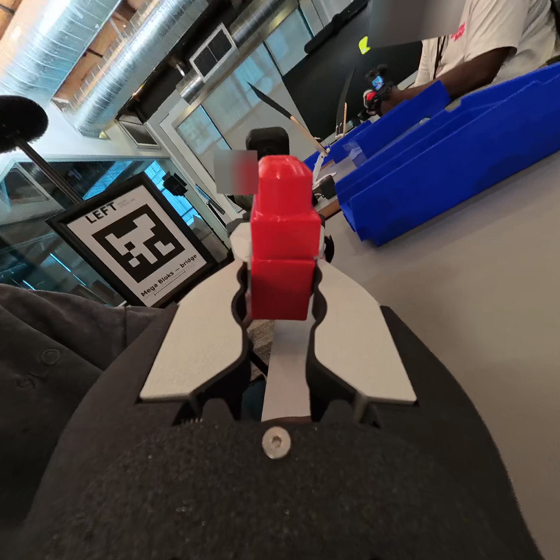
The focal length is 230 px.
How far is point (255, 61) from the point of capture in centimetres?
408.0

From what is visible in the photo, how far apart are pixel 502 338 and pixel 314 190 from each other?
109.4cm

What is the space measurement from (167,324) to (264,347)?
1.734m

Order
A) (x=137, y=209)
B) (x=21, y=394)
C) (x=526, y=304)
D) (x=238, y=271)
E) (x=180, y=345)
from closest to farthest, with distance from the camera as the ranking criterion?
1. (x=180, y=345)
2. (x=238, y=271)
3. (x=526, y=304)
4. (x=21, y=394)
5. (x=137, y=209)

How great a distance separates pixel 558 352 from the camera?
157 mm

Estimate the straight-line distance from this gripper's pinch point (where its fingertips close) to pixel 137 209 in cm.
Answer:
62.0

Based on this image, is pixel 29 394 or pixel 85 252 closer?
pixel 29 394

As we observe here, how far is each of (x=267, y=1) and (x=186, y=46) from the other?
1320 mm

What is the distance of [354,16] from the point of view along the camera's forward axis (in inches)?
112.38

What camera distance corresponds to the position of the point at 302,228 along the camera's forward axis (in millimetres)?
108

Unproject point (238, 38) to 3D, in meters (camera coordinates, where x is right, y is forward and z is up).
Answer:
(-0.598, 3.404, 3.501)

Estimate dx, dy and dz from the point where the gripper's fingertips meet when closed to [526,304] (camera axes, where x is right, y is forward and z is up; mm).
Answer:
(203, 49, -29)

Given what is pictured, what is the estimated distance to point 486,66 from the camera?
2.601ft

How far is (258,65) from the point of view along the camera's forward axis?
4101 millimetres

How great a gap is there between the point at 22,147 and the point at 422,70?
2.118 meters

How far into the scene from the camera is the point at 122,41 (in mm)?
2516

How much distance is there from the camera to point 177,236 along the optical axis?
659mm

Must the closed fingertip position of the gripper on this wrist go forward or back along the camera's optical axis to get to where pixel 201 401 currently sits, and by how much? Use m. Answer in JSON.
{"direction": "back", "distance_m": 0.080}

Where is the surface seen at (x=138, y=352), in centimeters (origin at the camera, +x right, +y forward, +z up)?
(-4.4, 7.3, -2.3)

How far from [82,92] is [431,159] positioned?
13.456 ft

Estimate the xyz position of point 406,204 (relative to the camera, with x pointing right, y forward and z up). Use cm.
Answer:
(19.7, 36.6, 11.8)

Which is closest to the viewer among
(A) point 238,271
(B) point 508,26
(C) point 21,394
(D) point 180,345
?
(D) point 180,345

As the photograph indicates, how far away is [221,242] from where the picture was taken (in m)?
4.396

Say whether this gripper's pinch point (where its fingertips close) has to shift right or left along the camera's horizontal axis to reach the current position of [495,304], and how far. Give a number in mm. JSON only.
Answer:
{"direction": "right", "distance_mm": 191}
